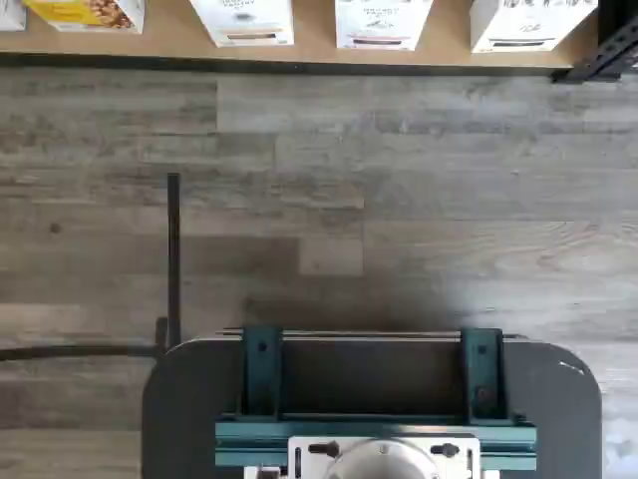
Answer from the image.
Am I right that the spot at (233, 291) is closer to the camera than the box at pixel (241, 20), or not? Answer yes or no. no
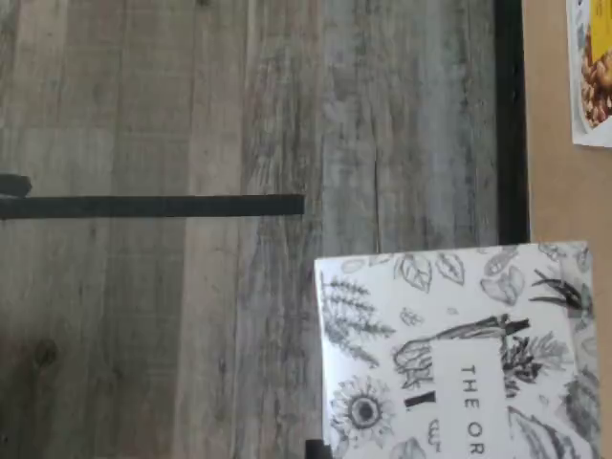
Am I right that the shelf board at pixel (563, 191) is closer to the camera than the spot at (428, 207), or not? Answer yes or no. yes
